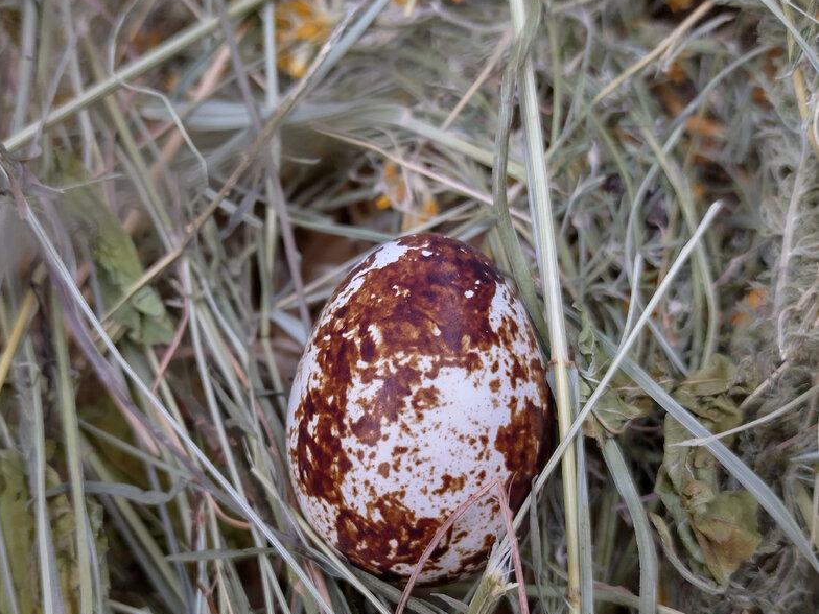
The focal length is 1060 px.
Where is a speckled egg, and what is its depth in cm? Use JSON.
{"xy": [416, 408], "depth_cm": 14.7}
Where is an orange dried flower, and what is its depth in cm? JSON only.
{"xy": [310, 19], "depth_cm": 20.0}
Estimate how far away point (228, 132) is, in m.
0.201
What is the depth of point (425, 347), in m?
0.148
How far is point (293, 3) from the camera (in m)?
0.201
